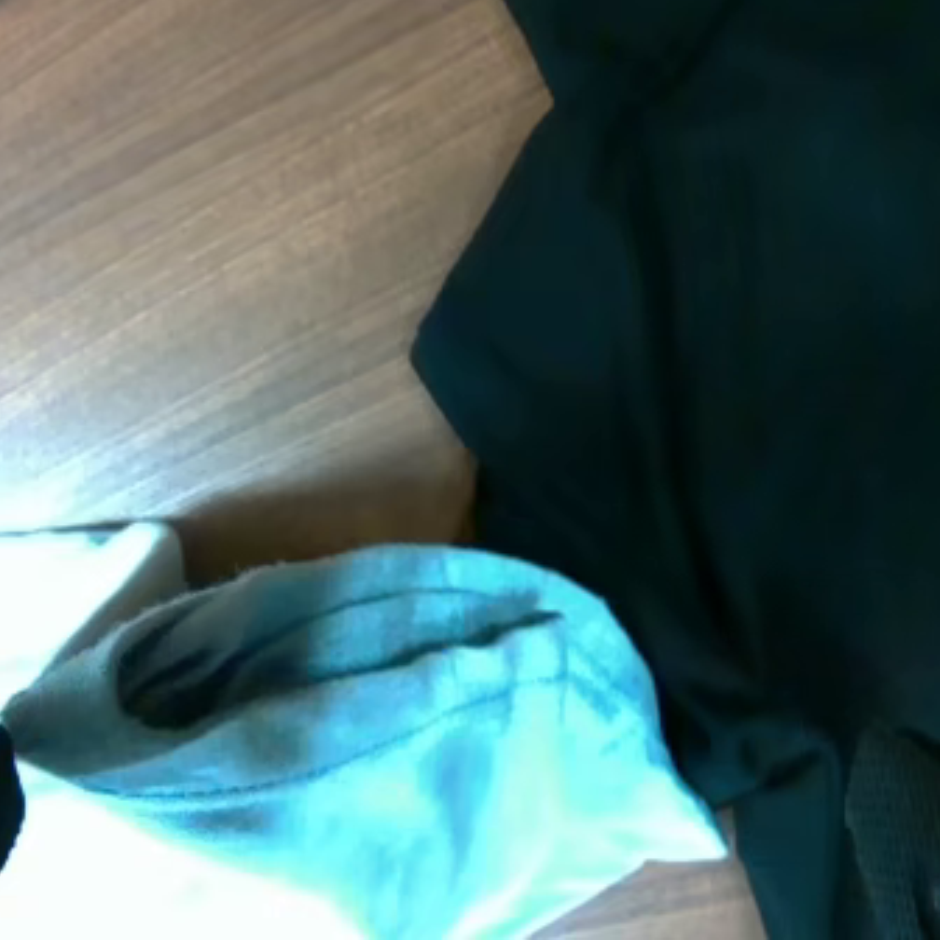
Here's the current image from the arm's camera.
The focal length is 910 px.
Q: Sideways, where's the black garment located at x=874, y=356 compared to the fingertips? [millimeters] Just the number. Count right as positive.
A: +157
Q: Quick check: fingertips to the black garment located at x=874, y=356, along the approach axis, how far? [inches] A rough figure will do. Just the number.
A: 9
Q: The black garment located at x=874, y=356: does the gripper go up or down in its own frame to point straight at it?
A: down
